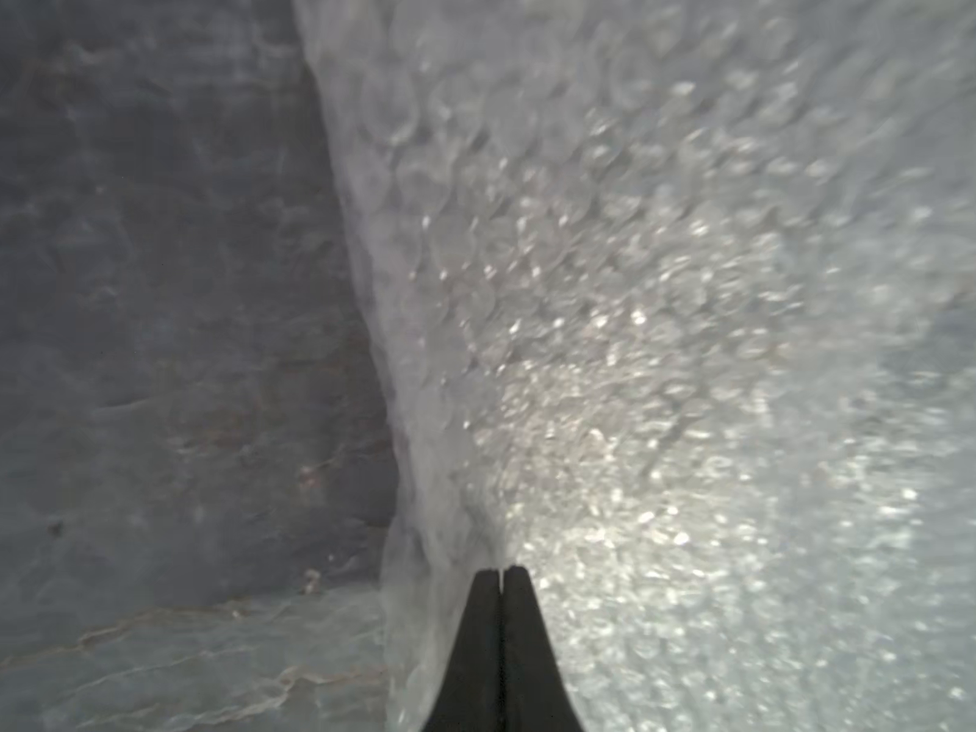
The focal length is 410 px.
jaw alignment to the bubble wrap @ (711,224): Right by 4 centimeters, then up by 7 centimeters
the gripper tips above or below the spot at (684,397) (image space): Below
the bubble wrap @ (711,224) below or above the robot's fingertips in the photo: Above
